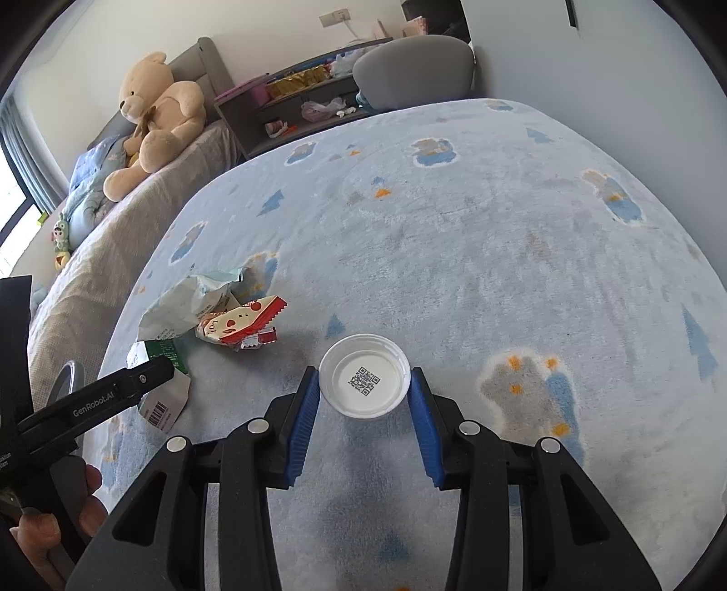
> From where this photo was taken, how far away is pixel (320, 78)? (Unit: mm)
The camera is 1186 mm from pixel (320, 78).
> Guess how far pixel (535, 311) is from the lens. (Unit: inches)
Looks like 5.4 in.
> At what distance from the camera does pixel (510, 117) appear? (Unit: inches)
Depth: 12.1 in.
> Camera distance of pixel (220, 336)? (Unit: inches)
About 5.2 in.
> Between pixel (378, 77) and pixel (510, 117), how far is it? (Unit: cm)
Straight line: 46.9 cm.
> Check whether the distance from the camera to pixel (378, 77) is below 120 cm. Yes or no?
yes
